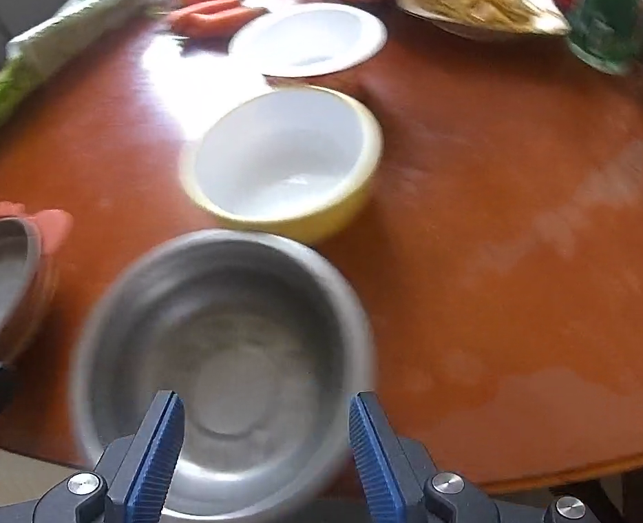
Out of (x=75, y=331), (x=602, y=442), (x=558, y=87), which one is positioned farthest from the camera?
(x=558, y=87)

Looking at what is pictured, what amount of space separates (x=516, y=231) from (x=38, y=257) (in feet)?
0.996

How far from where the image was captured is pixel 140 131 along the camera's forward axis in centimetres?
34.4

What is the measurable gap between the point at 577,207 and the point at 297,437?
0.225 m

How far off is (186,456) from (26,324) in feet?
0.437

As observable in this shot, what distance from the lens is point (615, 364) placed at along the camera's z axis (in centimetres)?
19.2

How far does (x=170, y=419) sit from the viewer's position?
3.85 inches

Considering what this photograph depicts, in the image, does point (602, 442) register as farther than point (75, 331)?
No

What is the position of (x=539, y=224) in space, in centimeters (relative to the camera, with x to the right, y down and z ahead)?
(13.8, -2.5, 24.2)

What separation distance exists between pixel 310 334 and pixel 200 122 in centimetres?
22.1

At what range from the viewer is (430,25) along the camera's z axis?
37.1 cm

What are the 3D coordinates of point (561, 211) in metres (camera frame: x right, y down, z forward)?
(0.157, -0.034, 0.245)

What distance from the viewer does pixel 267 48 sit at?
320 mm

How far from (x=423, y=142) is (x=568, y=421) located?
0.202 metres

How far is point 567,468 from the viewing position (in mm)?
170

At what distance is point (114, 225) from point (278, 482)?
0.719 ft

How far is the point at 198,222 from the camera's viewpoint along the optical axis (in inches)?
10.92

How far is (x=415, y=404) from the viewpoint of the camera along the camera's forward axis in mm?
200

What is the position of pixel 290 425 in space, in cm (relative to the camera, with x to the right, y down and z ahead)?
(-1.4, 8.1, 20.0)

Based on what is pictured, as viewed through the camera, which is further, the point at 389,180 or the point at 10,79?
the point at 10,79

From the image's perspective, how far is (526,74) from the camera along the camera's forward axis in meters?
0.317

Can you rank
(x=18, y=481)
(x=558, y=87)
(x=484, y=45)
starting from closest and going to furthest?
(x=558, y=87) → (x=484, y=45) → (x=18, y=481)

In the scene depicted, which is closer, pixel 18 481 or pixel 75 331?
pixel 75 331
